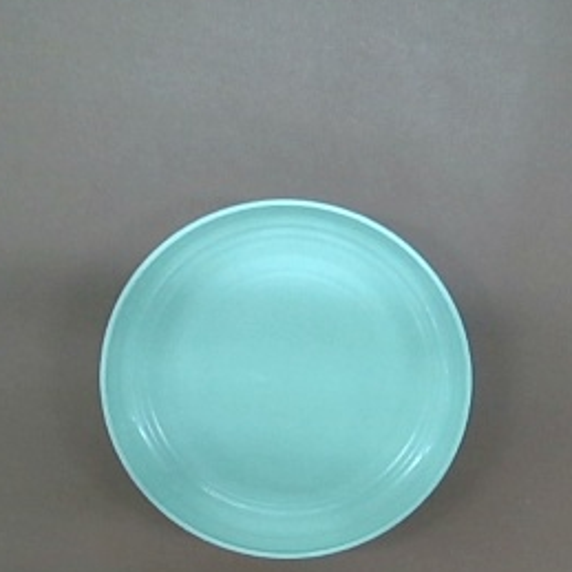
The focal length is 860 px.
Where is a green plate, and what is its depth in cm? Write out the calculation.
Position in the image: (288, 363)
Edges: (100, 379), (471, 379)
Apparent size = 471 − 100 = 371 px
Physical size ≈ 19.7 cm
Distance = focal length × physical size ÷ apparent size = 860 × 19.7 ÷ 371 = 45.7 cm
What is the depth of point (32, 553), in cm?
50.1
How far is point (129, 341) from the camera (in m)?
0.452
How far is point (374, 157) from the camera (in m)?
0.449
